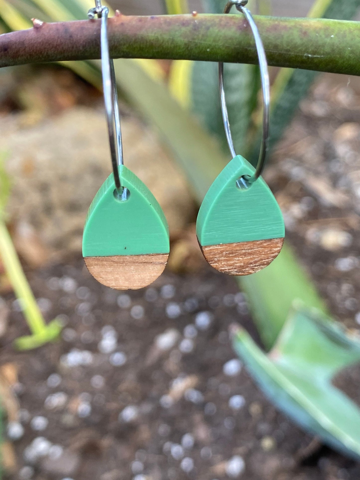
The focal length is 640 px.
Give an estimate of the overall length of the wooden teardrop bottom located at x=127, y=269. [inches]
0.4 inches
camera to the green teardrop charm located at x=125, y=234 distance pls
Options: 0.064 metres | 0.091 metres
0.091 metres
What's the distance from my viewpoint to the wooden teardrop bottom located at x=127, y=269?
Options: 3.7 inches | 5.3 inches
3.7 inches
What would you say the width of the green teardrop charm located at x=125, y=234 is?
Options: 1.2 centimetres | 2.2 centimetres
1.2 centimetres
